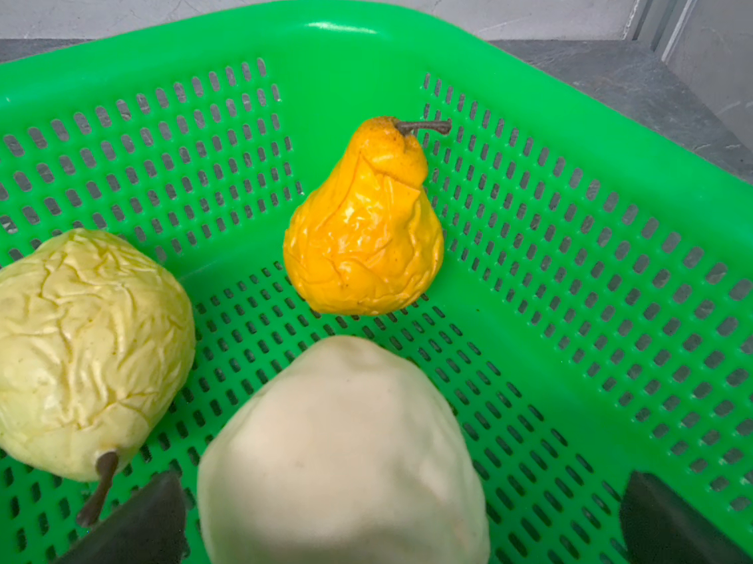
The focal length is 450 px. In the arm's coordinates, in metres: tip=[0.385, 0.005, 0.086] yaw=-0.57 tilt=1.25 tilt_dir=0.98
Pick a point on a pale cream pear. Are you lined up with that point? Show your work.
Pale cream pear: at (344, 472)
Where the gripper would land, going straight down: (414, 502)
Gap right in the picture ≈ -0.015 m
Gap up in the picture ≈ 0.003 m
Picture right, in the arm's axes = (cos(yaw), sin(yaw)) = (cos(-0.57), sin(-0.57)) = (0.842, -0.540)
Picture up, in the arm's axes = (-sin(yaw), cos(yaw)) = (0.540, 0.842)
Move = gap right × picture right + gap up × picture up = -0.015 × (0.842, -0.540) + 0.003 × (0.540, 0.842) = (-0.011, 0.011) m
New position = tip + move = (0.385, 0.005) + (-0.011, 0.011) = (0.374, 0.016) m
Length of the move = √((-0.011)² + 0.011²) = 0.016 m
Lined up (within 0.02 m)? 0.016 < 0.02, so yes
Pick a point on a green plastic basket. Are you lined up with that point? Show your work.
Green plastic basket: at (696, 321)
Where the gripper would land, going straight down: (414, 502)
Gap right in the picture ≈ 0.089 m
Gap up in the picture ≈ 0.051 m
Picture right, in the arm's axes = (cos(yaw), sin(yaw)) = (cos(-0.57), sin(-0.57)) = (0.842, -0.540)
Picture up, in the arm's axes = (-sin(yaw), cos(yaw)) = (0.540, 0.842)
Move = gap right × picture right + gap up × picture up = 0.089 × (0.842, -0.540) + 0.051 × (0.540, 0.842) = (0.102, -0.005) m
New position = tip + move = (0.385, 0.005) + (0.102, -0.005) = (0.487, 0.000) m
Length of the move = √(0.102² + (-0.005)²) = 0.102 m
Lined up (within 0.02 m)? 0.102 ≥ 0.02, so no
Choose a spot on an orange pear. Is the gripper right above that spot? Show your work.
Orange pear: at (364, 244)
Where the gripper would land, going straight down: (414, 502)
Gap right in the picture ≈ -0.019 m
Gap up in the picture ≈ 0.087 m
Picture right, in the arm's axes = (cos(yaw), sin(yaw)) = (cos(-0.57), sin(-0.57)) = (0.842, -0.540)
Picture up, in the arm's axes = (-sin(yaw), cos(yaw)) = (0.540, 0.842)
Move = gap right × picture right + gap up × picture up = -0.019 × (0.842, -0.540) + 0.087 × (0.540, 0.842) = (0.031, 0.084) m
New position = tip + move = (0.385, 0.005) + (0.031, 0.084) = (0.416, 0.089) m
Length of the move = √(0.031² + 0.084²) = 0.090 m
Lined up (within 0.02 m)? 0.090 ≥ 0.02, so no
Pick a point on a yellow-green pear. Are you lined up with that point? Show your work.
Yellow-green pear: at (71, 351)
Where the gripper would land, going straight down: (414, 502)
Gap right in the picture ≈ -0.096 m
Gap up in the picture ≈ 0.035 m
Picture right, in the arm's axes = (cos(yaw), sin(yaw)) = (cos(-0.57), sin(-0.57)) = (0.842, -0.540)
Picture up, in the arm's axes = (-sin(yaw), cos(yaw)) = (0.540, 0.842)
Move = gap right × picture right + gap up × picture up = -0.096 × (0.842, -0.540) + 0.035 × (0.540, 0.842) = (-0.062, 0.081) m
New position = tip + move = (0.385, 0.005) + (-0.062, 0.081) = (0.323, 0.086) m
Length of the move = √((-0.062)² + 0.081²) = 0.102 m
Lined up (within 0.02 m)? 0.102 ≥ 0.02, so no
